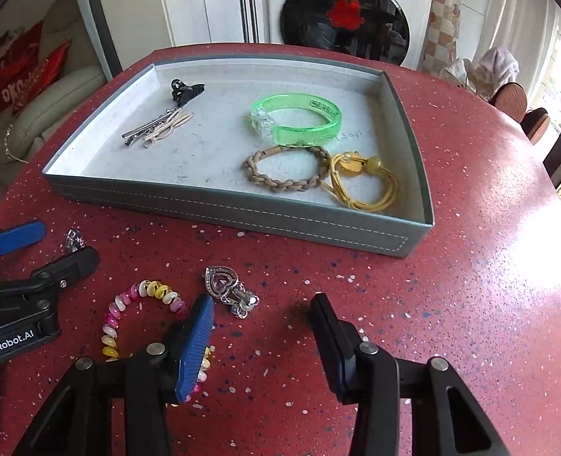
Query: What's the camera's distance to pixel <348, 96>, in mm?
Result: 243 millimeters
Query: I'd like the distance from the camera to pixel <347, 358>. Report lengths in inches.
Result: 2.8 inches
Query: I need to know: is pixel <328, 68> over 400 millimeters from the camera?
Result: no
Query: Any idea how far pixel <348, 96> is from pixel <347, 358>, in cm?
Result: 25.8 centimeters
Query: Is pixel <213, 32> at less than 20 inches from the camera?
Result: no
